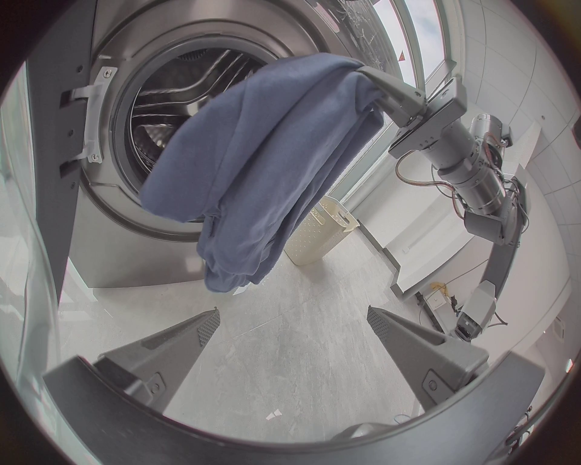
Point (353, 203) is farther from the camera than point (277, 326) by 150cm.
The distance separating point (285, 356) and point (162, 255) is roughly 52cm.
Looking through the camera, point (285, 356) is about 48cm away.
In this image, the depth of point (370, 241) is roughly 227cm.
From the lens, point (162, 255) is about 31cm away.
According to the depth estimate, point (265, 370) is 41cm from the camera.
